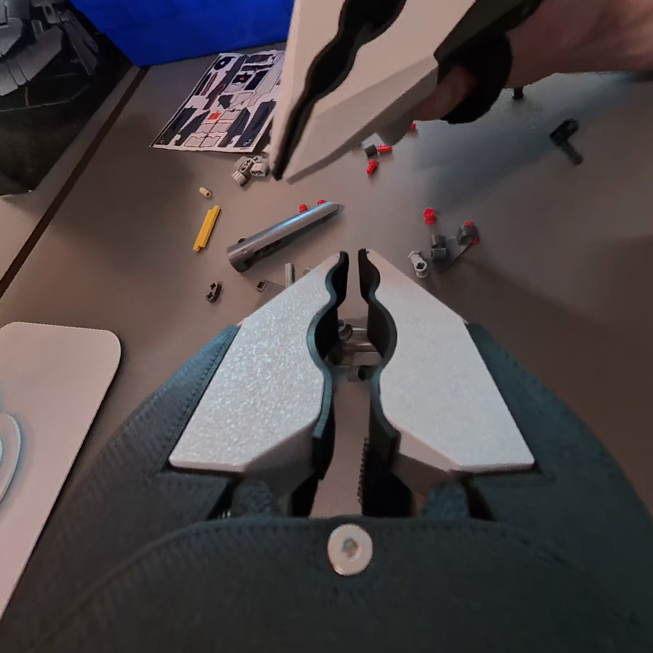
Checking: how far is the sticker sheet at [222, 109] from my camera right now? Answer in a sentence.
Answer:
Relative to the camera, the sticker sheet at [222, 109] sits at a depth of 36.9cm.
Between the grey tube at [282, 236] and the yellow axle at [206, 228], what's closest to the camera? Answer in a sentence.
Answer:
In the comparison between the grey tube at [282, 236] and the yellow axle at [206, 228], the closer to the camera is the grey tube.
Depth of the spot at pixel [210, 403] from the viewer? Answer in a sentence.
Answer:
Along the camera's viewing axis, the spot at pixel [210, 403] is 7.8cm out.
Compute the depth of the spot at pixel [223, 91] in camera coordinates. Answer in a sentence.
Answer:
From the lens, the spot at pixel [223, 91] is about 38.7cm away.
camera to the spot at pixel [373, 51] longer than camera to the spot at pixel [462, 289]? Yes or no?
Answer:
No.
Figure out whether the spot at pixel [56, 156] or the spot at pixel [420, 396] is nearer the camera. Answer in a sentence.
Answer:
Measured from the camera, the closer of the spot at pixel [420, 396] and the spot at pixel [56, 156] is the spot at pixel [420, 396].
